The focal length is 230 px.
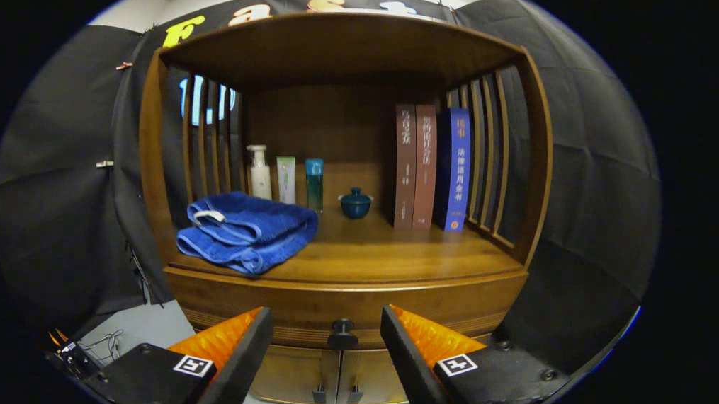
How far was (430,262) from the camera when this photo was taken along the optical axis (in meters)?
0.299

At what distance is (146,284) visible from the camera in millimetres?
795

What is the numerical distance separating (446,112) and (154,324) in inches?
62.14

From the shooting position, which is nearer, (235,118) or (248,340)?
(248,340)

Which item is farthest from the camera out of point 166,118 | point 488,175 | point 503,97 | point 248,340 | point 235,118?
point 166,118

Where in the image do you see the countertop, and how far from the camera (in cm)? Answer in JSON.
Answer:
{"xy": [394, 254], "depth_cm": 32.5}

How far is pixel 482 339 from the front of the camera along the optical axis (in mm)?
275

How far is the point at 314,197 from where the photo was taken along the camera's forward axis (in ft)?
1.625

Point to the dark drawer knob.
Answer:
(342, 334)

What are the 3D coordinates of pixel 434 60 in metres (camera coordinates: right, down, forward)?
(0.150, -0.302, 0.337)

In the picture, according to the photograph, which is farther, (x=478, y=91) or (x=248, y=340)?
(x=478, y=91)

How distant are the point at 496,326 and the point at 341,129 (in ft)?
1.904

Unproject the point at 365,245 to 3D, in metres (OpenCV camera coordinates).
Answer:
(0.010, 0.077, 0.356)

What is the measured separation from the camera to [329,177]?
57.7 centimetres

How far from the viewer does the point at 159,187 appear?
0.232m

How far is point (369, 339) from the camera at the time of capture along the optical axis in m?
0.260

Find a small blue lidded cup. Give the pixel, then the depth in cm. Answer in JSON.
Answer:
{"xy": [355, 202], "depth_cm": 46.4}

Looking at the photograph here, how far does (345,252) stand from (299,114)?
0.418 metres

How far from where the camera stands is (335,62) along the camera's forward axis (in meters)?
0.377

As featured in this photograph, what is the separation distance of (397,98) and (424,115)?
189 millimetres

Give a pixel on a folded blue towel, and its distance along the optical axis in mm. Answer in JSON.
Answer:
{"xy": [246, 231], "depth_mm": 281}
